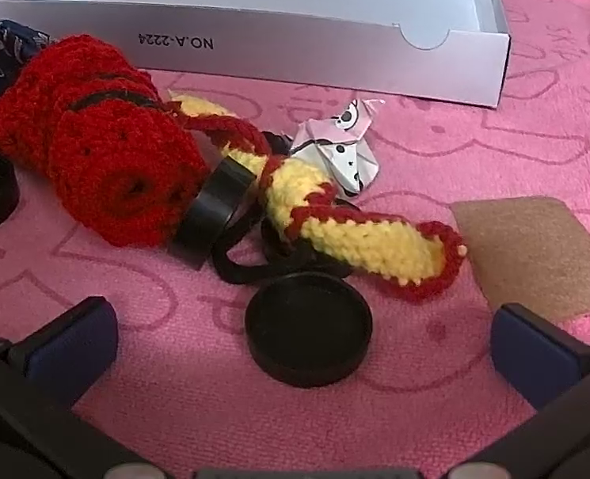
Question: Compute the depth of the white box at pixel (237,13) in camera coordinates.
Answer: It's 24.0 centimeters away.

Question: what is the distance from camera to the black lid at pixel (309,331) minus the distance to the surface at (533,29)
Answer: -17.0 centimeters.

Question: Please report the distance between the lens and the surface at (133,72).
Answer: Looks like 18.6 centimeters.

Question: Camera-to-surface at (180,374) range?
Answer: Its depth is about 15.2 centimeters.

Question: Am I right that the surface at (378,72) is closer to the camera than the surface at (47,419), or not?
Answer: No

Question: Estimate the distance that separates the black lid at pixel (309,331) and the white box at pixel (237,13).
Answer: roughly 15.0 centimeters

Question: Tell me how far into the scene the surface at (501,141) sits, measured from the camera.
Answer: Close to 23.2 centimeters.

